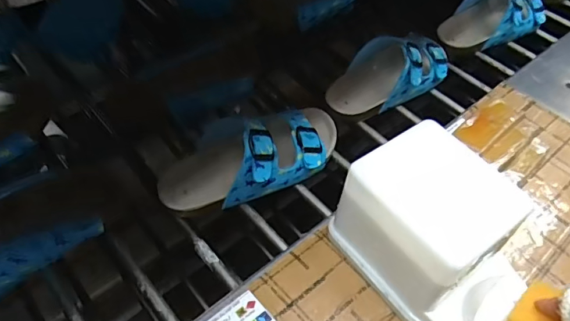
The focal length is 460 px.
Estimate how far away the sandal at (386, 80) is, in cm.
59.5
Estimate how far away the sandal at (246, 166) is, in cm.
49.5
